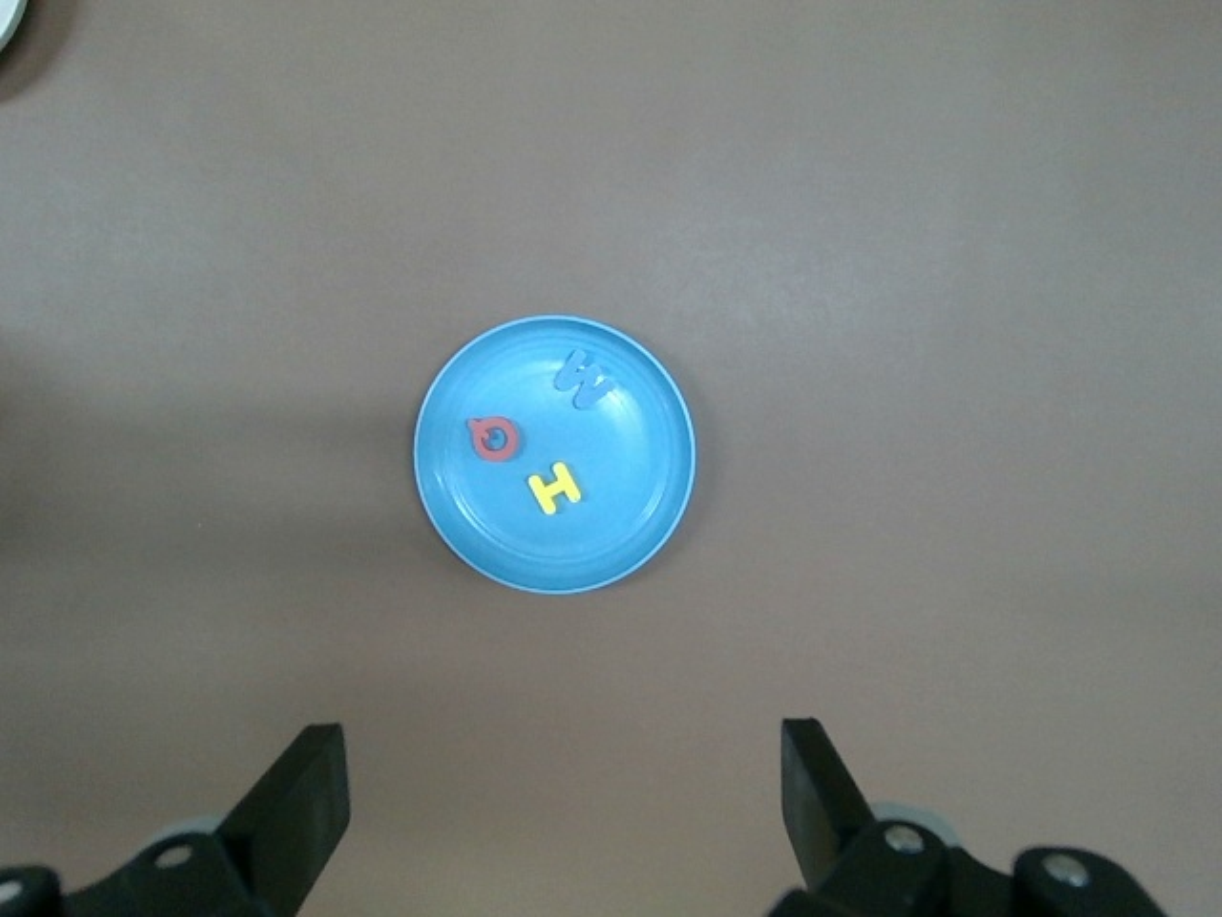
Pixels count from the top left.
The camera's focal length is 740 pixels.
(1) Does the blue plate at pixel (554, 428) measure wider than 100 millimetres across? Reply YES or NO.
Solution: YES
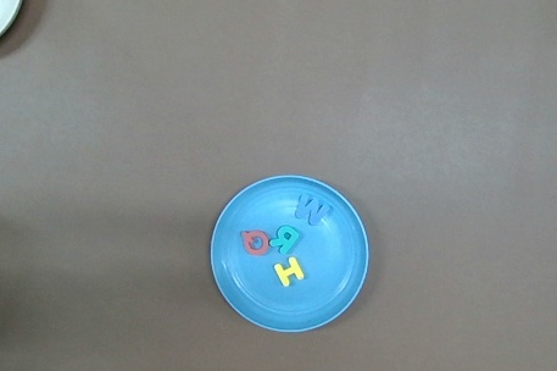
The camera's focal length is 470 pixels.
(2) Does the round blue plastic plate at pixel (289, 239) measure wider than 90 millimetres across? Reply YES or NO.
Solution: YES
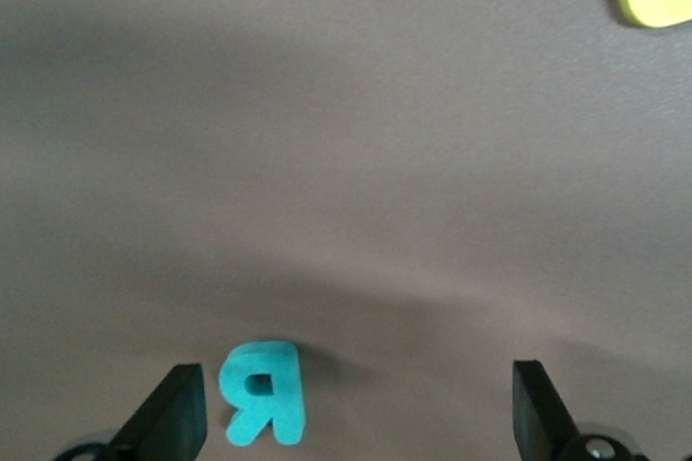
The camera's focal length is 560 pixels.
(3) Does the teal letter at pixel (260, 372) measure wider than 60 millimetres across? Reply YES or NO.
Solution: NO
